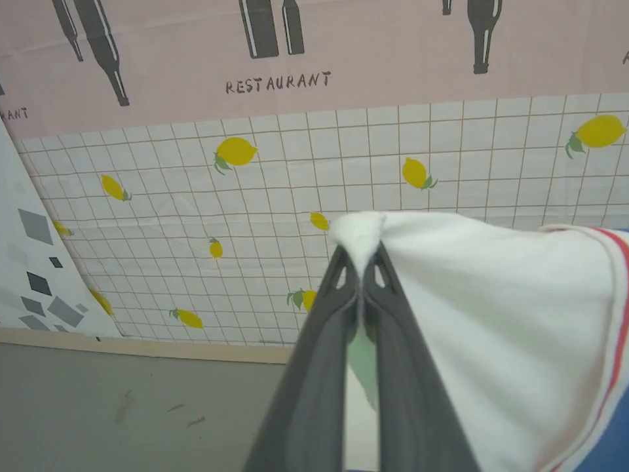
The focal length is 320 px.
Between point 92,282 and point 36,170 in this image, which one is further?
point 92,282

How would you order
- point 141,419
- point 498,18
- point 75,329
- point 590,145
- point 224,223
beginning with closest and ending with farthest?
point 498,18
point 590,145
point 224,223
point 141,419
point 75,329

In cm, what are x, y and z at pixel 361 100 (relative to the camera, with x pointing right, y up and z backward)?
(6.5, 18.9, -43.6)

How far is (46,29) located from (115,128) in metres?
0.162

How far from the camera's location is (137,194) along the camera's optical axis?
598 millimetres

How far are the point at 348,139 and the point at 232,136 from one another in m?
0.181

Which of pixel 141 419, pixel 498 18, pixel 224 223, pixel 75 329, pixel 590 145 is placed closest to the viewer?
pixel 498 18

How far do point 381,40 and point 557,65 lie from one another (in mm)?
227

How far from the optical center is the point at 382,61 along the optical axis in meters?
0.407

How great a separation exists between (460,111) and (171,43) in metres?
0.413

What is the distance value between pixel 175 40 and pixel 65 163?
0.321 metres

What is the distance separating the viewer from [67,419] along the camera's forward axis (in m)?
0.730

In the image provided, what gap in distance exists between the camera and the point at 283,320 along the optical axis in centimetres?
68.3

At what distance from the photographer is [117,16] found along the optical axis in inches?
17.78

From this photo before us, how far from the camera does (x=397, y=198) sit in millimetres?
496

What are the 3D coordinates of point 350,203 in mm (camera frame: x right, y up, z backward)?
(60, 53, -517)

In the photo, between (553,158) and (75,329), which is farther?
(75,329)

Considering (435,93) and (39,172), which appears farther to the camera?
(39,172)

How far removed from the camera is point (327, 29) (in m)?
0.404

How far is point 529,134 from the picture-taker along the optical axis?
0.406 metres

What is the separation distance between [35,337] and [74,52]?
2.588ft

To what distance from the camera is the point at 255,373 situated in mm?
749

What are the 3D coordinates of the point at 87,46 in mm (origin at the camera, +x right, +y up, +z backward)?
(-333, 278, -482)
